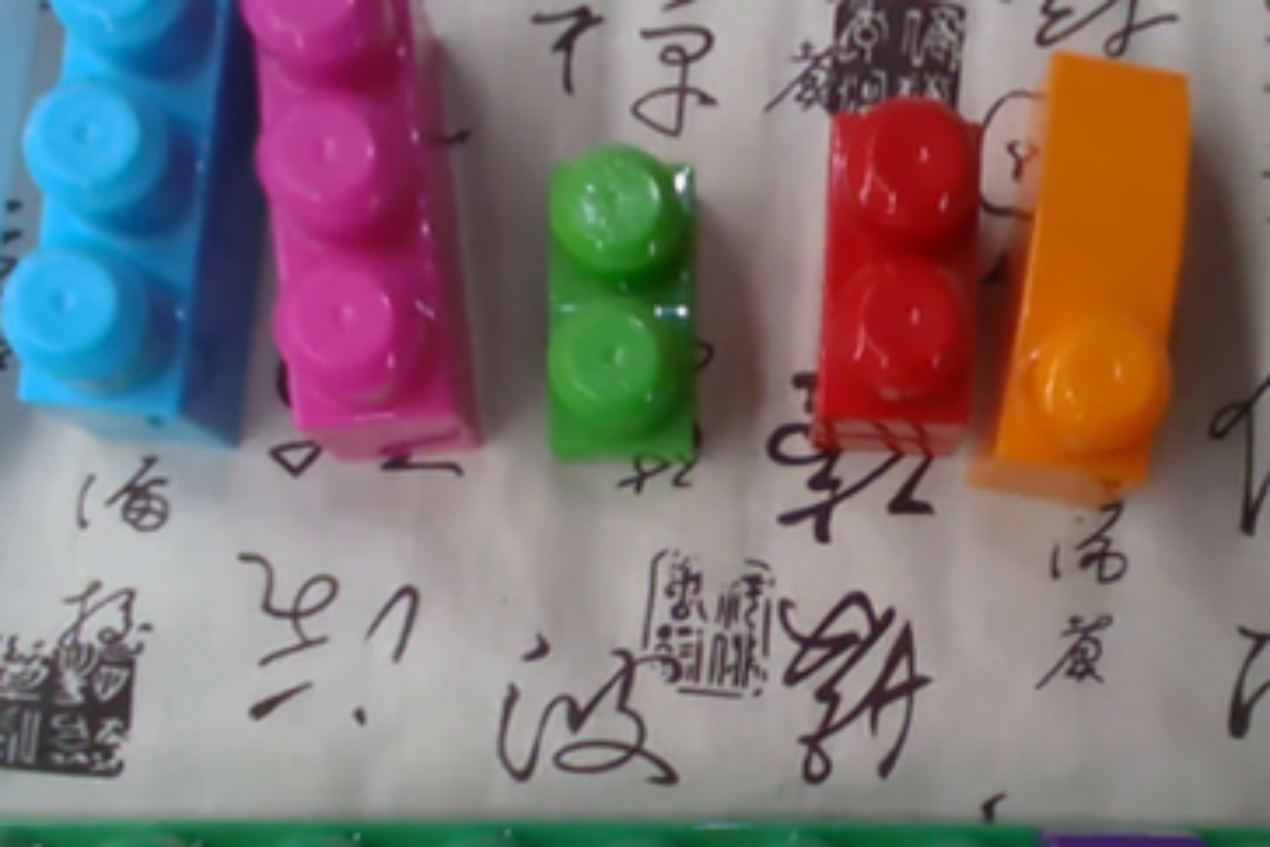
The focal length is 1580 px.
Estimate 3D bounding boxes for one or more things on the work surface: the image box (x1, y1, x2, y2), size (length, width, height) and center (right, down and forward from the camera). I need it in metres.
- green toy block: [546, 147, 696, 466]; [0.060, 0.029, 0.038]; [-0.001, -0.022, 0.341] m

